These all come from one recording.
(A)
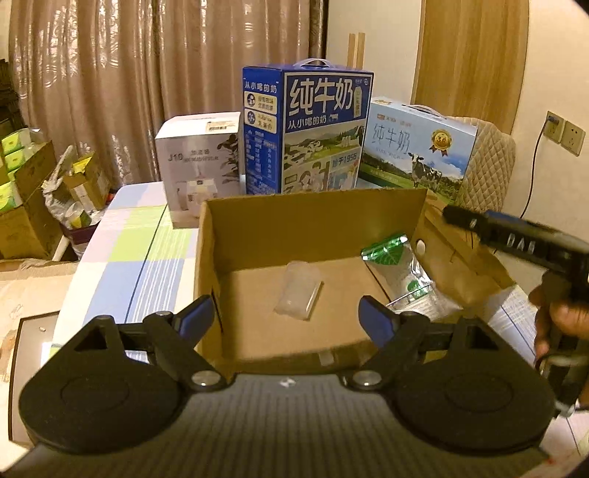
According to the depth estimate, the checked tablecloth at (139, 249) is 17.1 in from the camera.
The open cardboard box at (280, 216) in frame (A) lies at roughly 14.1 in from the camera.
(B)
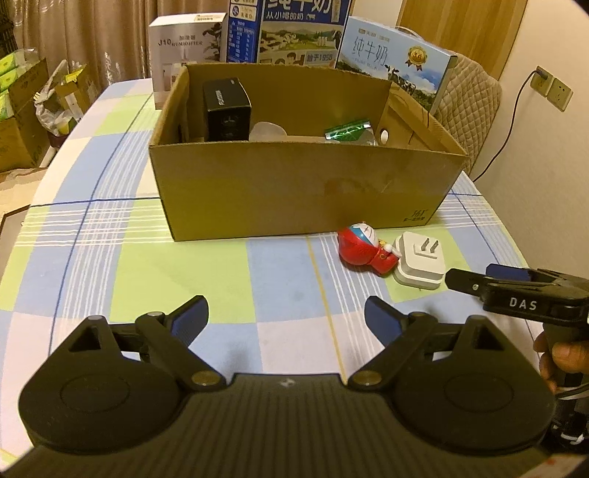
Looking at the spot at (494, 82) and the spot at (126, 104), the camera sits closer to the spot at (126, 104).
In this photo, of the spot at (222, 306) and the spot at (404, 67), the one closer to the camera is the spot at (222, 306).
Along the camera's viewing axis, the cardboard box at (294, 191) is 10.2 in out.
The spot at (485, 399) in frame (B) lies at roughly 1.7 in from the camera.
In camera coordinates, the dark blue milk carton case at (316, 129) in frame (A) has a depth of 15.9 in.
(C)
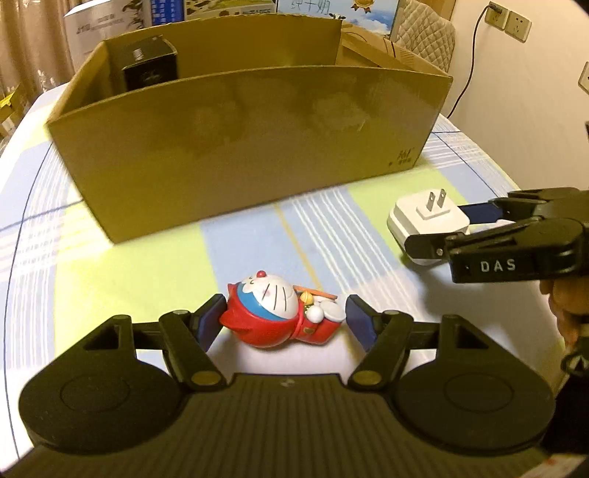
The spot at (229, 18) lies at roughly 10.1 in from the camera.
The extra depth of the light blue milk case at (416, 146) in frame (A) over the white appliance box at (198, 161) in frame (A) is 5.1 in.
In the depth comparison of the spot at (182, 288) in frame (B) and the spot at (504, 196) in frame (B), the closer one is the spot at (182, 288) in frame (B).
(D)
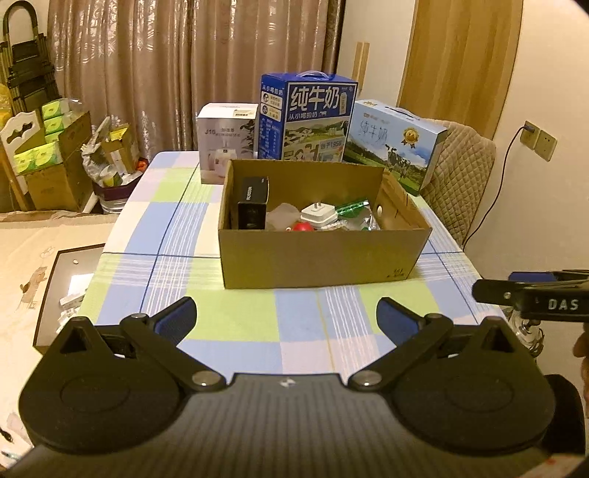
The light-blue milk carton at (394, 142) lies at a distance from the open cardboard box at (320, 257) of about 19.1 in.
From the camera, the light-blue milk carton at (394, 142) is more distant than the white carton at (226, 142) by 4.1 in.
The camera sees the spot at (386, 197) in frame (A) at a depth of 14.8 in.
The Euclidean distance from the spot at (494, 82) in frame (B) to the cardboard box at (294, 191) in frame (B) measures 37.9 in.
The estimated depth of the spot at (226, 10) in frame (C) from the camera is 12.7 in.
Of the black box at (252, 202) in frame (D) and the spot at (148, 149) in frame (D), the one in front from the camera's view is the black box at (252, 202) in frame (D).
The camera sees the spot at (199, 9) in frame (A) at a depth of 37.0 in.
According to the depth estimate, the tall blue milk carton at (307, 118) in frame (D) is 22.5 in from the camera.
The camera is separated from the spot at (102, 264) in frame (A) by 15.6 in.
